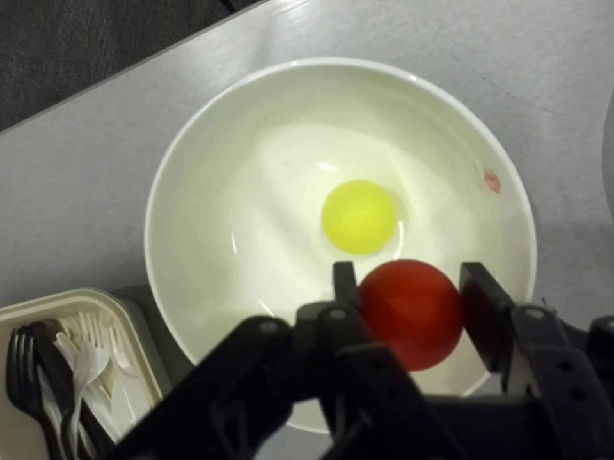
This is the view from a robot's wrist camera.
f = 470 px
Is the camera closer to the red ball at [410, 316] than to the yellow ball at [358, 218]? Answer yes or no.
yes

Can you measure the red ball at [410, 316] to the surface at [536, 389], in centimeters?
6.5 cm

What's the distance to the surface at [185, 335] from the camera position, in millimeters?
250 mm

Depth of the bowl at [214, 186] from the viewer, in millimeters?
261 mm

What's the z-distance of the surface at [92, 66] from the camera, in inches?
47.1 in

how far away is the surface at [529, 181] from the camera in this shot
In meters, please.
0.259 m

